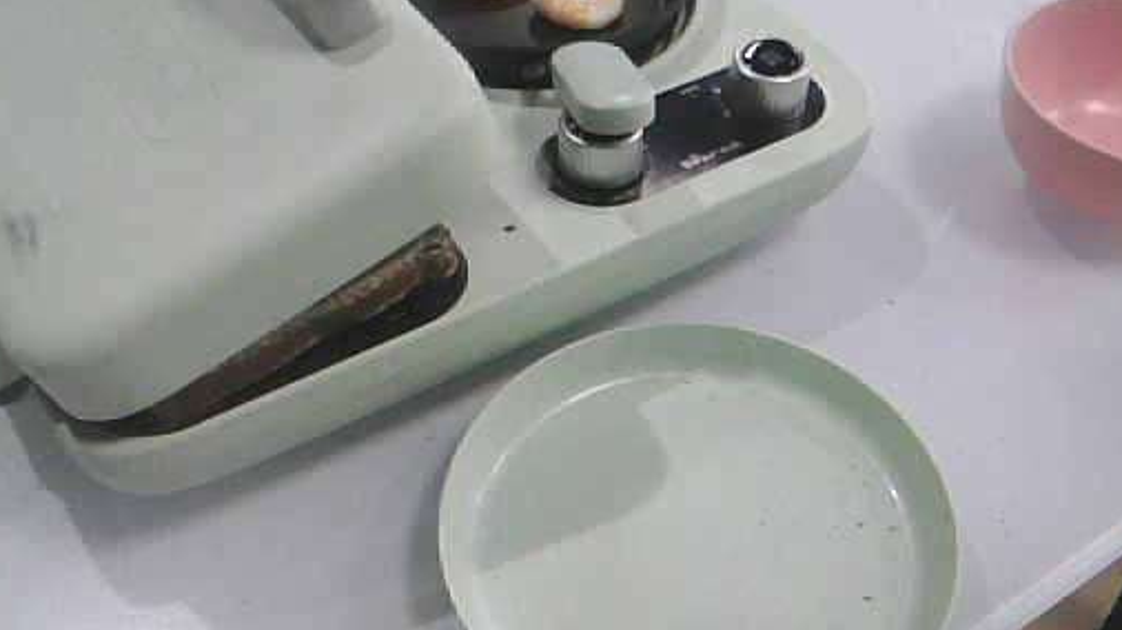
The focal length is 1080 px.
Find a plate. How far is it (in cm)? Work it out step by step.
Location: (666, 486)
Opposite edges: (446, 481), (957, 556)
Size in the image = √((957 - 446)² + (556 - 481)²) = 516 px
Actual size ≈ 18.4 cm
Distance from the camera = focal length · actual size / size in the image = 1080 · 18.4 / 516 = 38.5 cm
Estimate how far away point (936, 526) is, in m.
0.40
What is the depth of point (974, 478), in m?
0.43
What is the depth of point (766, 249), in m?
0.50
